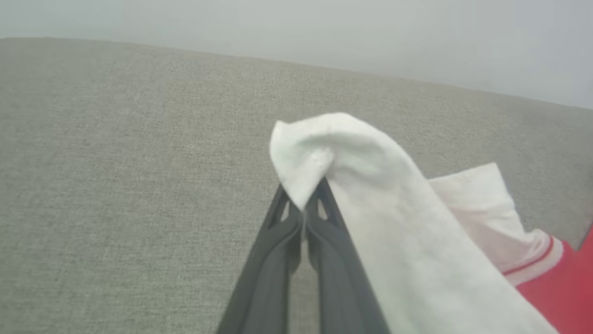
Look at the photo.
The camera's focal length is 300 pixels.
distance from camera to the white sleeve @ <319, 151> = 91 millimeters
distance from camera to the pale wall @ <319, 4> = 511 millimeters
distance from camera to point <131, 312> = 158 millimeters
